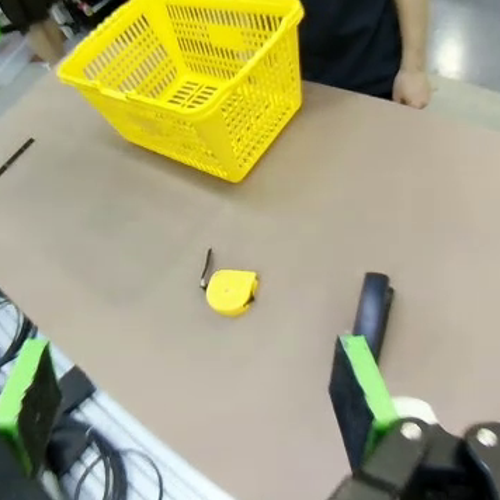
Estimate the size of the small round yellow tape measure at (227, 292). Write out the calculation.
Real size ≈ 6.1 cm
Endpoints: (206, 291), (253, 295)
Size in the image = √((253 − 206)² + (295 − 291)²) = 47 px
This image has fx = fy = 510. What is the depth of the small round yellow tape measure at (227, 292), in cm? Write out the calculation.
Distance from the camera = focal length × real size / size in the image = 510 × 6.1 / 47 = 66.2 cm
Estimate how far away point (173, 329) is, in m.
0.66
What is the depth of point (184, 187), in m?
0.81
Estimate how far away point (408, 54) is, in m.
0.91
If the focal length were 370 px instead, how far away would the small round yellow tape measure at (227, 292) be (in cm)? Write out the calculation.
Distance from the camera = focal length × real size / size in the image = 370 × 6.1 / 47 = 48.0 cm
